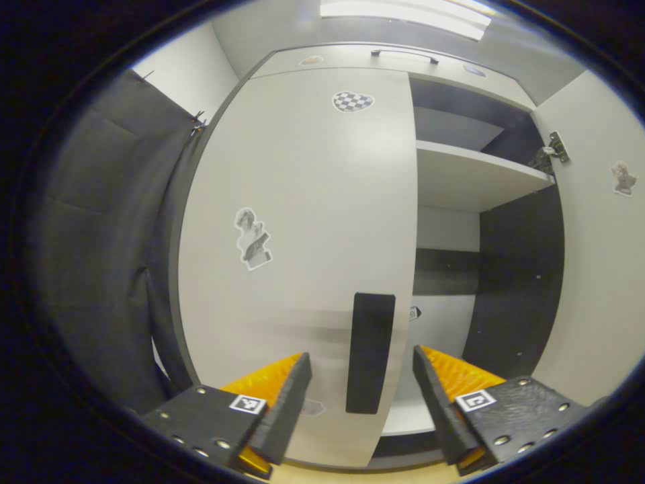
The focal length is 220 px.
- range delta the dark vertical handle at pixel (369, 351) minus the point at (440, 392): 7.7 cm
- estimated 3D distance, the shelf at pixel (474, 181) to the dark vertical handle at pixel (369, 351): 30.4 cm
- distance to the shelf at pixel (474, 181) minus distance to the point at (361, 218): 6.7 cm
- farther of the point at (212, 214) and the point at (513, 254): the point at (513, 254)
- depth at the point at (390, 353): 16.9 cm
